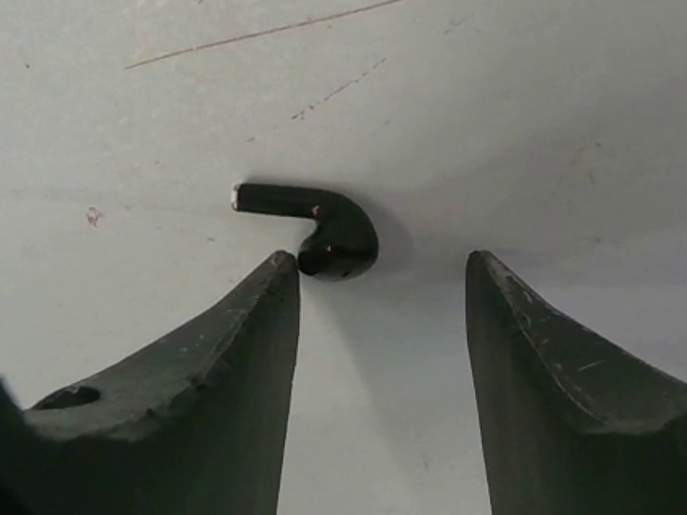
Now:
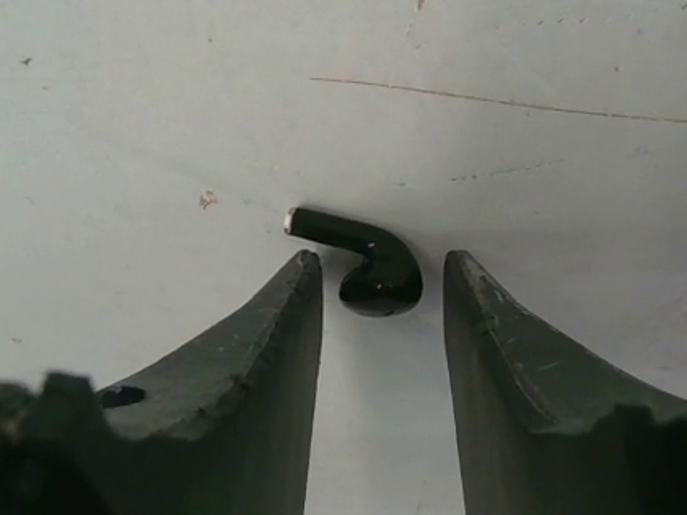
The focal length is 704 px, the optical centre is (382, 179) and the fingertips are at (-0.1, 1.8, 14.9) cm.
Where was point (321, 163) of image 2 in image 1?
[173, 145]
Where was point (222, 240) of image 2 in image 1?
[126, 251]
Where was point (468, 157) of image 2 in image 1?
[296, 90]
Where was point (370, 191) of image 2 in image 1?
[228, 156]
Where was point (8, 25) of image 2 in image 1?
out of view
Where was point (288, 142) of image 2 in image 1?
[136, 136]
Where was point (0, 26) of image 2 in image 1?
out of view
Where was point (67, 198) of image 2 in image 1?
out of view
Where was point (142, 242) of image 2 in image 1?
[59, 276]
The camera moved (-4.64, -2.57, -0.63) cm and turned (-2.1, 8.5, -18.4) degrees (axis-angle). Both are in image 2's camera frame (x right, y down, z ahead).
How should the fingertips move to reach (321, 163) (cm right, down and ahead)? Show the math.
In image 1: (173, 145)
Lens distortion: small
Corrected for the turn = (173, 145) rotated by (2.1, -8.5, 18.4) degrees = (81, 31)
Disparity in x = 81 - 321 = -240 px
Pixels from centre = 81 - 382 = -301 px
Depth = (focal length · move right - pixels from centre · move ahead) / disparity = (704 · (-4.64) - (-301) · (-0.63)) / (-240) = (-3266.56 - 189.63) / (-240) = -3456.19 / (-240) = 14.4 cm
Right of the camera = (x - centre x) · depth / focal length = (321 - 382) · 14.4 / 704 = -1.2 cm
Down from the camera = (y - centre y) · depth / focal length = (163 - 179) · 14.4 / 704 = -0.3 cm
Offset = (right, down, depth) - fingertips = (-1.2, -0.3, 14.4) - (-0.1, 1.8, 14.9) = (-1.1, -2.1, -0.5) cm
If I closed now, would that point be between the fingertips? maybe
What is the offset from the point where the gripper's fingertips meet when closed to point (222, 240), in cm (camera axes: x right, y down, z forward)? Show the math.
In image 1: (126, 251)
Lens distortion: small
Corrected for the turn = (126, 251) rotated by (2.1, -8.5, 18.4) degrees = (-4, 122)
Disparity in x = -4 - 222 = -226 px
Pixels from centre = -4 - 382 = -386 px
Depth = (focal length · move right - pixels from centre · move ahead) / disparity = (704 · (-4.64) - (-386) · (-0.63)) / (-226) = (-3266.56 - 243.18) / (-226) = -3509.74 / (-226) = 15.5 cm
Right of the camera = (x - centre x) · depth / focal length = (222 - 382) · 15.5 / 704 = -3.5 cm
Down from the camera = (y - centre y) · depth / focal length = (240 - 179) · 15.5 / 704 = 1.3 cm
Offset = (right, down, depth) - fingertips = (-3.5, 1.3, 15.5) - (-0.1, 1.8, 14.9) = (-3.4, -0.5, 0.6) cm
If I closed now, would that point be between the fingertips? maybe
